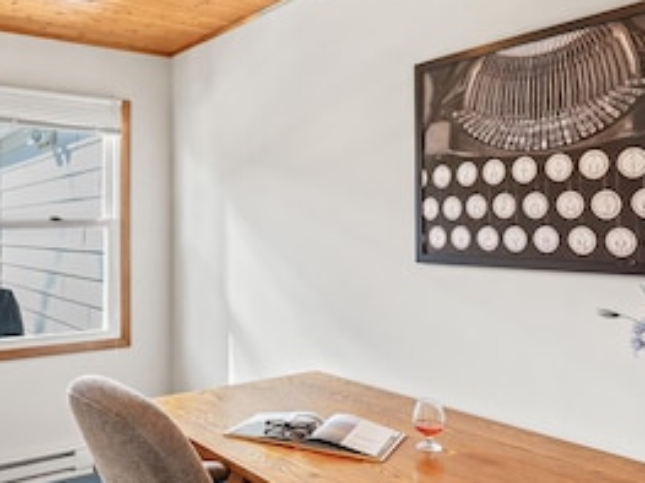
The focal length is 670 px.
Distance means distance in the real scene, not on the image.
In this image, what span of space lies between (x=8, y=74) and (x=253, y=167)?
1.38 meters

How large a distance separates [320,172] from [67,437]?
202 cm

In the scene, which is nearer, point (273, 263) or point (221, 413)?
point (221, 413)

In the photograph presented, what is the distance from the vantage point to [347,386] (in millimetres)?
2610

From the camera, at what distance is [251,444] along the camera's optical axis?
190cm

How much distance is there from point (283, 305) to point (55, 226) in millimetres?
1439

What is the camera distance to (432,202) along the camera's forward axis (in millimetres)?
2405

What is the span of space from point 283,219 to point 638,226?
63.1 inches

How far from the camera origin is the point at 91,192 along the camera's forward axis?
373cm

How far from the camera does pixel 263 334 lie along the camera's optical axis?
323 centimetres

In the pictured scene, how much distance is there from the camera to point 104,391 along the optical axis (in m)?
1.16

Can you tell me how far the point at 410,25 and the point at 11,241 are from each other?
2.35 m

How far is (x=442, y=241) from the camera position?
93.5 inches

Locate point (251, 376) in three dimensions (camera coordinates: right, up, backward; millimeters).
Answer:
(-375, -677, -3334)

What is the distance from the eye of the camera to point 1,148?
3.37 metres

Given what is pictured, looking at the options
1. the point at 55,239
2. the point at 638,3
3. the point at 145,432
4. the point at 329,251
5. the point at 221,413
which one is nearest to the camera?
the point at 145,432

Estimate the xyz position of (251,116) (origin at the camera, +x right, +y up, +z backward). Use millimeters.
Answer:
(-371, 621, -3293)

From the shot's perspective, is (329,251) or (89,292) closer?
(329,251)

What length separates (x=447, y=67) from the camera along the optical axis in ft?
7.68

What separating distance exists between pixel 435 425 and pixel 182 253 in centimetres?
232

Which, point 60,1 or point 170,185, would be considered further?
point 170,185

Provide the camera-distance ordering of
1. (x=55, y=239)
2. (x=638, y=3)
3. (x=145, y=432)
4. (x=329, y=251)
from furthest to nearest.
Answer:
1. (x=55, y=239)
2. (x=329, y=251)
3. (x=638, y=3)
4. (x=145, y=432)

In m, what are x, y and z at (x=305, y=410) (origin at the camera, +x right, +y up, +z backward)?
(-0.07, -0.57, -2.26)
